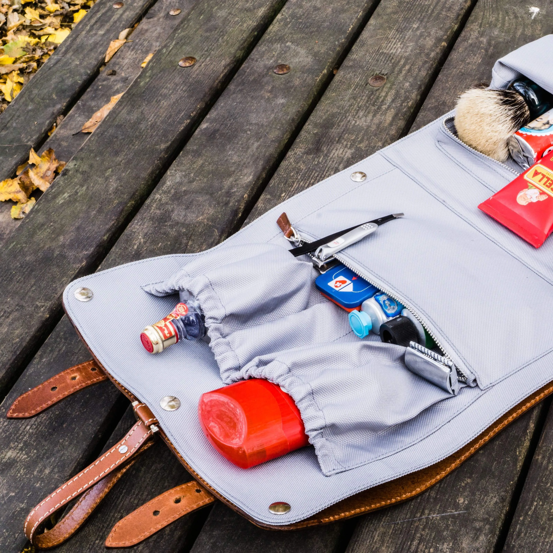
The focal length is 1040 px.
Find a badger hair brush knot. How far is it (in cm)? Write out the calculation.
Location: (499, 114)
Edge pixels: (458, 135), (547, 91)
Span in pixels = √((547 − 458)² + (135 − 91)²) = 99 px
Physical span ≈ 7.7 cm
Distance from the camera = focal length × physical span / span in pixels = 1040 × 7.7 / 99 = 80.9 cm
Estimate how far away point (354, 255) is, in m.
0.758
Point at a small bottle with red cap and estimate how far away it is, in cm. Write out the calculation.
Location: (176, 326)
Edge pixels: (144, 347), (201, 309)
Span in pixels = √((201 − 144)² + (347 − 309)²) = 69 px
Physical span ≈ 4.6 cm
Distance from the camera = focal length × physical span / span in pixels = 1040 × 4.6 / 69 = 69.3 cm
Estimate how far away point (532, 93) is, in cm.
81.9
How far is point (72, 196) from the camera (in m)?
0.862
